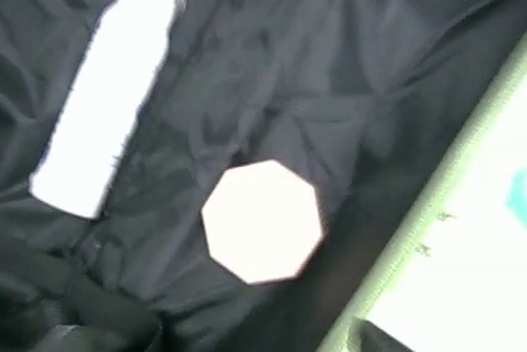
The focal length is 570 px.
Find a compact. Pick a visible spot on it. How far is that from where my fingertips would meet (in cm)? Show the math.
Where the fingertips would meet: at (221, 334), depth ≈ 14.9 cm
Compact: at (262, 220), depth ≈ 31.2 cm
Forward = object depth - fingertip depth = 31.2 - 14.9 = 16.3 cm
Right of the fingertips ≈ 1.7 cm
Down from the fingertips ≈ -4.2 cm
Straight-line distance = √(forward² + right² + down²) = √(16.3² + 1.7² + (-4.2)²) = 16.9 cm
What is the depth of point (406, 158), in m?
0.288
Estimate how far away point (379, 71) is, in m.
0.321
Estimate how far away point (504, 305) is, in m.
0.309
